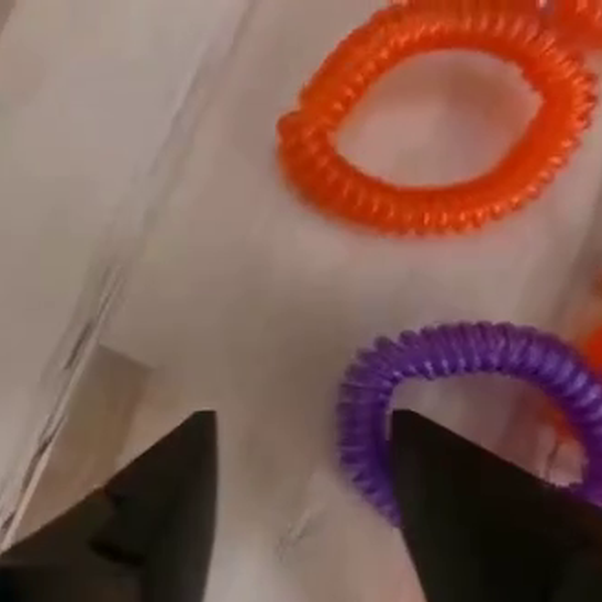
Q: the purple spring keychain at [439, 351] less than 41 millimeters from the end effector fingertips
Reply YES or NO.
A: YES.
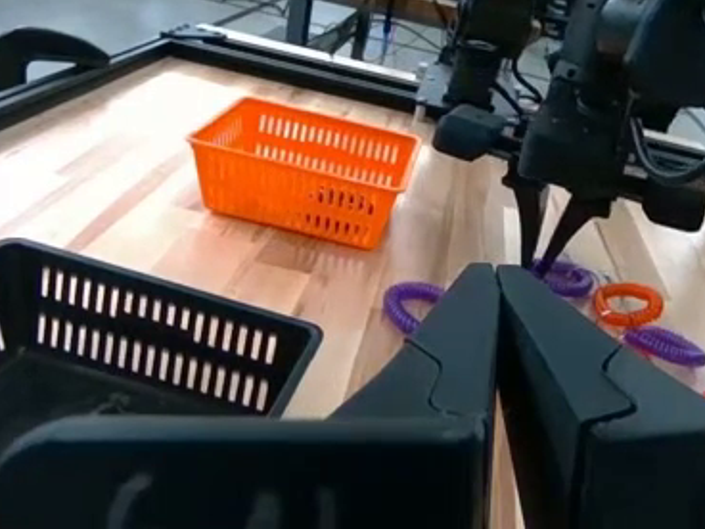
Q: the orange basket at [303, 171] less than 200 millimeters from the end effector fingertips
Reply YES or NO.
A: NO.
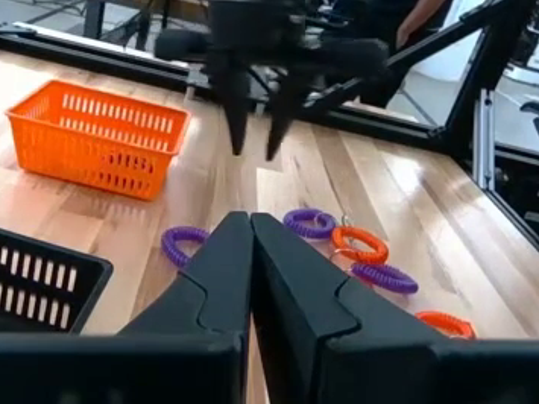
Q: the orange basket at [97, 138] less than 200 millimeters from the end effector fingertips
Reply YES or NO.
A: NO.
